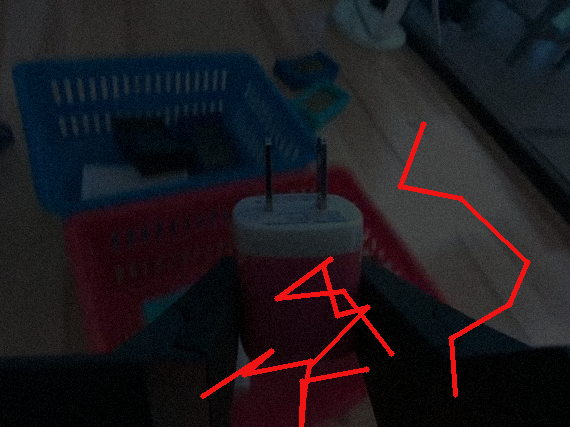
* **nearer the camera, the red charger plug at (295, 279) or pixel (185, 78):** The red charger plug at (295, 279)
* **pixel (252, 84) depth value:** 277 millimeters
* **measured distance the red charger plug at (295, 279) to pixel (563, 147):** 2887 millimeters
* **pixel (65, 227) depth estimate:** 157 millimeters
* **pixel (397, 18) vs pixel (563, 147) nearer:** Pixel (397, 18)
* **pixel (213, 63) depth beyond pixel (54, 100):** 40 millimeters
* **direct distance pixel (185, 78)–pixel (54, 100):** 86 millimeters
